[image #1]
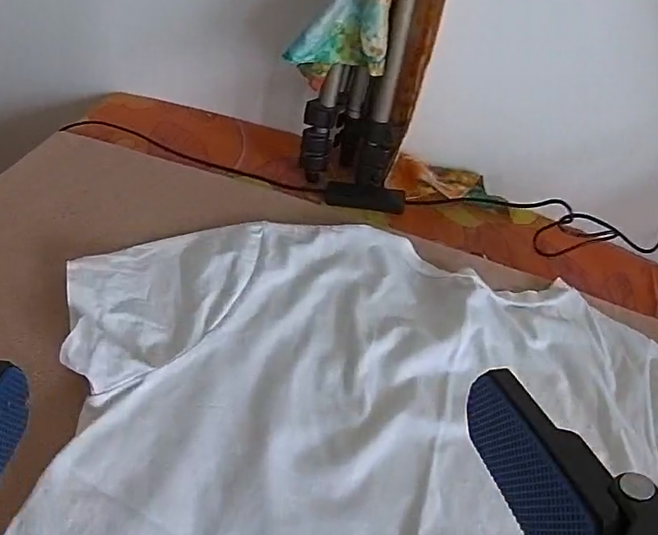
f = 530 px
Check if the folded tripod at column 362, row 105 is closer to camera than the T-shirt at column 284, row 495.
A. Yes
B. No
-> B
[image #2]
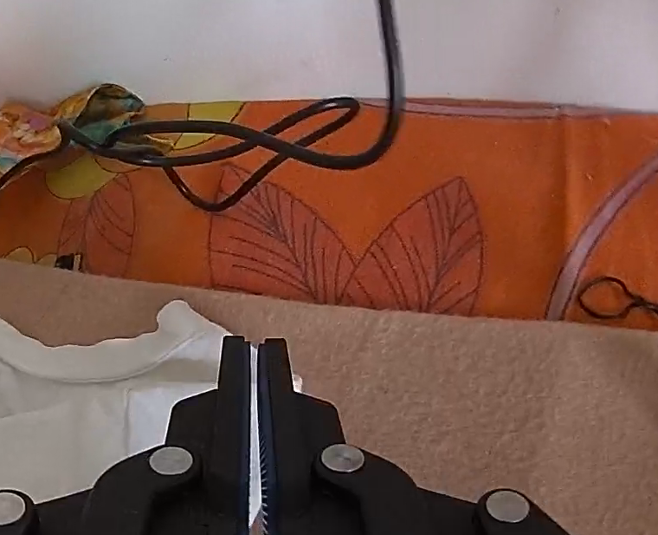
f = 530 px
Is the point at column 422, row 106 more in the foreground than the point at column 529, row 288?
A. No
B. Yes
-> A
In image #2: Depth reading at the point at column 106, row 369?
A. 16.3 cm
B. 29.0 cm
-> A
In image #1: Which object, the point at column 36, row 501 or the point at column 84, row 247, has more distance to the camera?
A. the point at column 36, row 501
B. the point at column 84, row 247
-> B
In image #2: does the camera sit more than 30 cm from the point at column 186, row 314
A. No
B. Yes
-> A
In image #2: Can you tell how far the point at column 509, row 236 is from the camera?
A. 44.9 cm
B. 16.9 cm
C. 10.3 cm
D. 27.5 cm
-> B
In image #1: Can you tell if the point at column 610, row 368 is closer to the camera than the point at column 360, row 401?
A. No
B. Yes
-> A
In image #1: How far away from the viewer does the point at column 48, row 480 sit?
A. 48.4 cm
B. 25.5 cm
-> B
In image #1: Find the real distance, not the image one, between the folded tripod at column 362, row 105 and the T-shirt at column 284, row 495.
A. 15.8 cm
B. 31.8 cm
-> B
